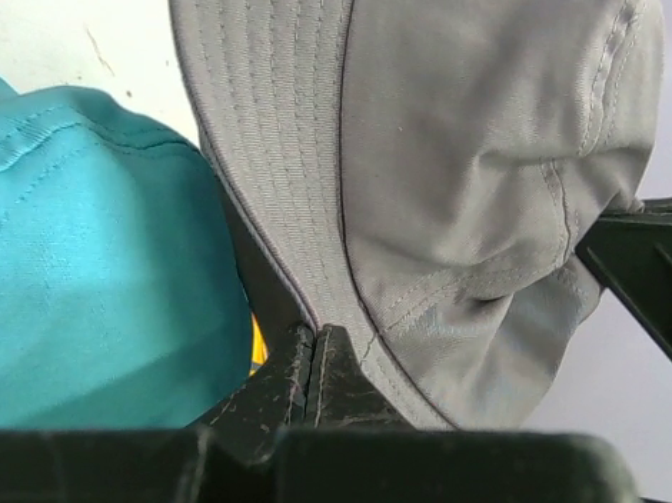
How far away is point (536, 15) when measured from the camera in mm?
178

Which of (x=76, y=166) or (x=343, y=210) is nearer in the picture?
(x=76, y=166)

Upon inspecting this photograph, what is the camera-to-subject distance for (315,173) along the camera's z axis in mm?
165

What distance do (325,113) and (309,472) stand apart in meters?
0.145

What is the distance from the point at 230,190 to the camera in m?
0.149

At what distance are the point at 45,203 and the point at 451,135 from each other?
11.5 centimetres

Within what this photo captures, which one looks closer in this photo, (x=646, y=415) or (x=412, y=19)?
(x=412, y=19)

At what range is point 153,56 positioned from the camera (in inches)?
20.76

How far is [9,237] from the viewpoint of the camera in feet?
0.364

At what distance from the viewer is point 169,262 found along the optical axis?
14.4 centimetres

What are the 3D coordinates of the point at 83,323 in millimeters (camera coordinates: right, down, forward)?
(-55, 16, 122)

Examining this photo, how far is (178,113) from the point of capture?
21.91 inches

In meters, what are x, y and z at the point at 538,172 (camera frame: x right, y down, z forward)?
(0.069, -0.027, 0.192)

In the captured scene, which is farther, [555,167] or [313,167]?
[555,167]

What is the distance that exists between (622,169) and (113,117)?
17.4 centimetres

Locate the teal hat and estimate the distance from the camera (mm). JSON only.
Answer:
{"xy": [23, 269], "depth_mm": 113}

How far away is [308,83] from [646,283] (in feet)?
0.528

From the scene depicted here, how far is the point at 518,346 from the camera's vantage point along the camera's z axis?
0.232 meters
